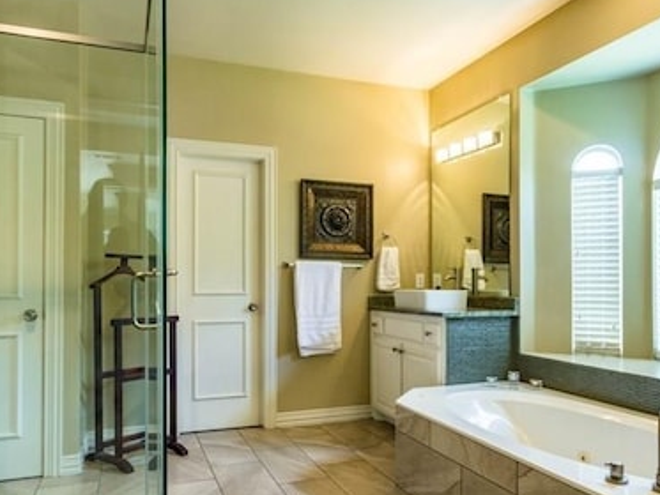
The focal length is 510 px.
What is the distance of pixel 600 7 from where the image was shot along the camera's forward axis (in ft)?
8.49

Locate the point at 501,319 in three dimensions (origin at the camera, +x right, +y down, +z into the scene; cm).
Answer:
(105, 44, 310)

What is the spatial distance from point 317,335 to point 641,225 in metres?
2.15

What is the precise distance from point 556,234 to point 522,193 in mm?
340

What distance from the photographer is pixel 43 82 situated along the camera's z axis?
2.54m

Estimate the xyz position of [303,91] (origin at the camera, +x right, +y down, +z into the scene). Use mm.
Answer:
(-194, -1141, 3729)

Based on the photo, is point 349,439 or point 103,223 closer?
point 103,223

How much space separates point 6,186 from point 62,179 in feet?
0.82

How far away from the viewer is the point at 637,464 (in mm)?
2155

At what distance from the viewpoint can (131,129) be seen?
89.0 inches

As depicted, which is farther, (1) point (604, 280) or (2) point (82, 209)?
(1) point (604, 280)

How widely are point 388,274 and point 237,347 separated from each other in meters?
1.22

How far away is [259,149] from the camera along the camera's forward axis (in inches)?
141

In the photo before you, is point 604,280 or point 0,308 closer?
point 0,308

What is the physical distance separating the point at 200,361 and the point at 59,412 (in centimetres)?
101

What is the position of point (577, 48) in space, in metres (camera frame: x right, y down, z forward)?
(1.32, -1.06, 2.72)

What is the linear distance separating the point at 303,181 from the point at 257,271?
0.73 m

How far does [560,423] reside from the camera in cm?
251

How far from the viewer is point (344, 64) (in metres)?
3.59

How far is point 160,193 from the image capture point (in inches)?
54.4

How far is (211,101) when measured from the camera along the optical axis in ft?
11.5
